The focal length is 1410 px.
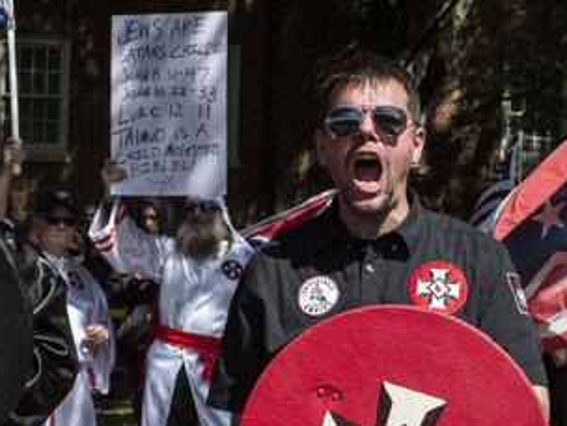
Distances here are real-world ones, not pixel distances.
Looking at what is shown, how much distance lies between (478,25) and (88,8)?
686 centimetres

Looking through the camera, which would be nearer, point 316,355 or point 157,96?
point 316,355

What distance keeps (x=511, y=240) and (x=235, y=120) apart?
67.0 ft

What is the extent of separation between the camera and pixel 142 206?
416 inches

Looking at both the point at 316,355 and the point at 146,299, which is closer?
the point at 316,355

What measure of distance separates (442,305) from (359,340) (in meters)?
0.22

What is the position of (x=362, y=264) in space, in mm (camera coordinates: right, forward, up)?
(175, 3098, -113)

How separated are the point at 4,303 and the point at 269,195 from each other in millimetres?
21587

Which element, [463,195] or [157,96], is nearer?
[157,96]

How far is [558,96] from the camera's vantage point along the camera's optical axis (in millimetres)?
20487

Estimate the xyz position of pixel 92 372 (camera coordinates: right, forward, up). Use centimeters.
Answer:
(-104, 771, -87)

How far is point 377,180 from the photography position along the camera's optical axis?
10.2ft

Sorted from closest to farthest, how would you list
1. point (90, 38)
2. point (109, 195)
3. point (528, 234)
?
point (528, 234) < point (109, 195) < point (90, 38)

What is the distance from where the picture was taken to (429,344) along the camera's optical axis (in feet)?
9.54

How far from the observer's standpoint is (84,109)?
25.0 m

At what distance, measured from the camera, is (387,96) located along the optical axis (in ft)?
10.2

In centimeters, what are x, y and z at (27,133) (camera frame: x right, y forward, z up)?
(-453, 2517, 140)

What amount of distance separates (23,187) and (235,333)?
22112 mm

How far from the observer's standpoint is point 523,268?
4.82 metres

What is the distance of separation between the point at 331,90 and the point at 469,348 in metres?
0.67

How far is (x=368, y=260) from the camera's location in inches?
122

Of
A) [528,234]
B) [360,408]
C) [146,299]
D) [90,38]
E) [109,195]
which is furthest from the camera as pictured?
[90,38]

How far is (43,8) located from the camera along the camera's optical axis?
81.1ft
